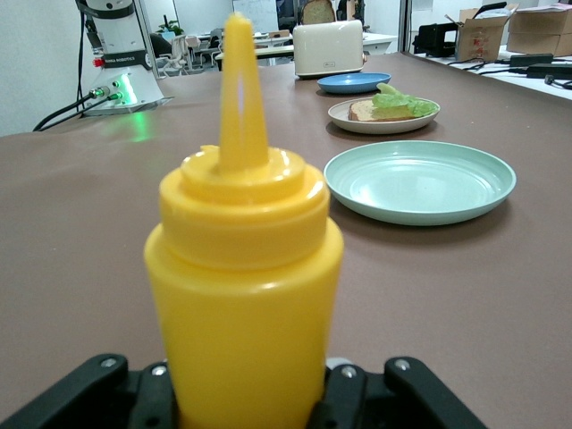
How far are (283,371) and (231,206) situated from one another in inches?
1.58

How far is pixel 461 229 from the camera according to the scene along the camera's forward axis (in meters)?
0.322

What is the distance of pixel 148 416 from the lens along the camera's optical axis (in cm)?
9.3

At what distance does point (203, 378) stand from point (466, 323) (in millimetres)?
204

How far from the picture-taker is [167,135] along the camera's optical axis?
0.703 metres

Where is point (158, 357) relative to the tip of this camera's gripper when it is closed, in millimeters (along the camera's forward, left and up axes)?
(64, 75, -34)

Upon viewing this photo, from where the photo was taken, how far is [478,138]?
52.7 cm

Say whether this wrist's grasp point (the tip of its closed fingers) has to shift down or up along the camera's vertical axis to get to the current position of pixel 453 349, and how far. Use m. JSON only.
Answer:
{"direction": "down", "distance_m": 0.023}

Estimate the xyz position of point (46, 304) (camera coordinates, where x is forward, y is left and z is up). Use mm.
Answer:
(285, 201, -73)

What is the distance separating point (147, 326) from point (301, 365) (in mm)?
205

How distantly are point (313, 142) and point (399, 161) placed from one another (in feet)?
0.570

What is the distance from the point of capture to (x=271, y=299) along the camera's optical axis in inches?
2.73

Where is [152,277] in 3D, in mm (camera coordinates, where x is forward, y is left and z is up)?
(75, 30, -13)

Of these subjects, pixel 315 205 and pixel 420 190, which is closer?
pixel 315 205

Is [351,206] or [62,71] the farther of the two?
[62,71]

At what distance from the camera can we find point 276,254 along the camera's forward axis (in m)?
0.070

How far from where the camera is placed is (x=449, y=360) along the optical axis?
0.205 metres

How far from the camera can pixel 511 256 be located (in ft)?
0.924

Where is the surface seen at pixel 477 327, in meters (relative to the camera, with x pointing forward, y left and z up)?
(0.224, -0.124, -0.073)

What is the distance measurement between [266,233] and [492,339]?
0.212 m

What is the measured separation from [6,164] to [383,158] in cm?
66.8

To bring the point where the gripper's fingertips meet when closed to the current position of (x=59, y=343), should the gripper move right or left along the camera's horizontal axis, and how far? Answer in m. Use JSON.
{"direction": "left", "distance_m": 0.153}

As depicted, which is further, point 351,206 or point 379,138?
point 379,138

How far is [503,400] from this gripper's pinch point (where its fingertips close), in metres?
0.132

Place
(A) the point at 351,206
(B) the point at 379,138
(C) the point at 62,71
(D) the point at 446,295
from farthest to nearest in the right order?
(C) the point at 62,71
(B) the point at 379,138
(A) the point at 351,206
(D) the point at 446,295

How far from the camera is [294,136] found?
0.621 meters

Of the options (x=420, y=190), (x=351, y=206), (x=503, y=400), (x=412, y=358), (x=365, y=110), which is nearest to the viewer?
(x=412, y=358)
